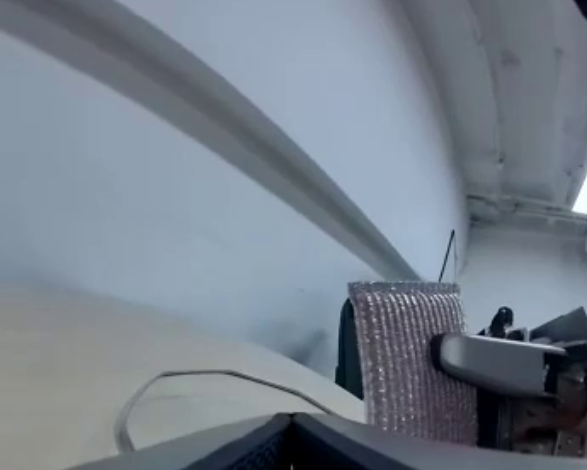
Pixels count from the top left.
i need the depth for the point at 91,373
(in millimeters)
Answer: Maybe 289mm.
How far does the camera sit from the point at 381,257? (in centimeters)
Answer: 178.0cm from the camera.
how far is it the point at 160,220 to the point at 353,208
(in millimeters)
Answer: It's about 898mm.
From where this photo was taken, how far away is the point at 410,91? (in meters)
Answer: It's 1.599m away.
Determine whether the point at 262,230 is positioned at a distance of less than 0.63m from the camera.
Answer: Nope.
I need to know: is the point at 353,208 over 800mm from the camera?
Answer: Yep.
